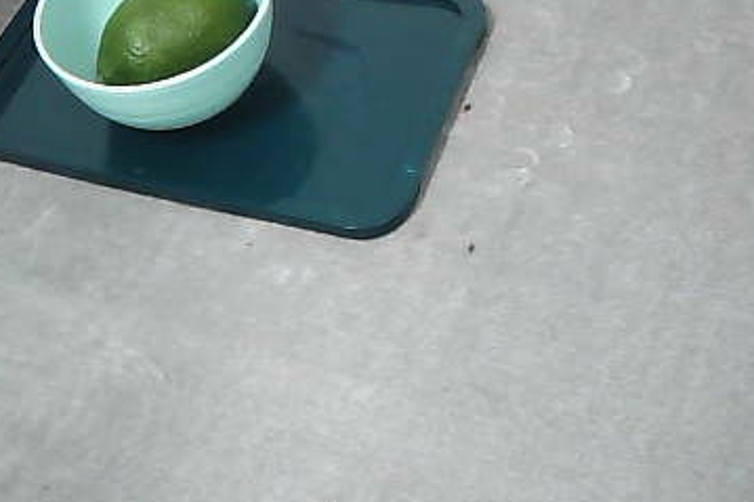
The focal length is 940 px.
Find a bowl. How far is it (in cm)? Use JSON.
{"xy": [74, 9], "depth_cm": 48.5}
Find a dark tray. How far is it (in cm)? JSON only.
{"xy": [326, 148], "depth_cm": 46.7}
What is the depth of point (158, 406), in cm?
41.0
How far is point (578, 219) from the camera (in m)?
0.422
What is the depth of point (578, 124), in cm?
45.0
